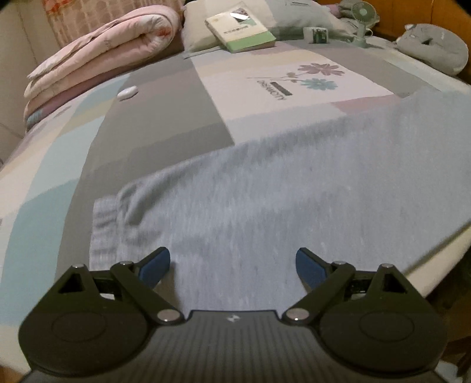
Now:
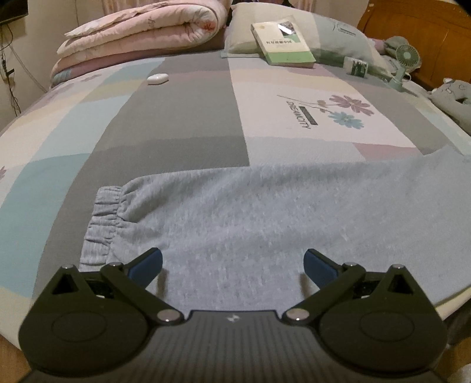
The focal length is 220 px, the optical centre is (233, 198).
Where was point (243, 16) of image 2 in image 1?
[195, 14]
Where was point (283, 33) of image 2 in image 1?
[238, 20]
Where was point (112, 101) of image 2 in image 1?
[89, 126]
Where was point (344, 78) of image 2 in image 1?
[307, 47]
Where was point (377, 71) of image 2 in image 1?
[338, 34]
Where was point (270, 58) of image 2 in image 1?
[231, 46]
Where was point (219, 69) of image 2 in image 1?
[184, 69]
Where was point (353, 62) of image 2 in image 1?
[313, 31]
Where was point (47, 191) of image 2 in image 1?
[45, 224]
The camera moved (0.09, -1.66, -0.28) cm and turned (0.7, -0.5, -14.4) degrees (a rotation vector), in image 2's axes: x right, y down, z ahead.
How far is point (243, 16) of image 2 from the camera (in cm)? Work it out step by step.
Same point in image 1: (195, 14)
Lens distortion: too large to triangulate
Estimated depth ≈ 66.5 cm
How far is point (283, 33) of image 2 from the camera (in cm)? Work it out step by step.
Same point in image 1: (238, 20)
Lens distortion: too large to triangulate
Estimated depth ≈ 61.1 cm
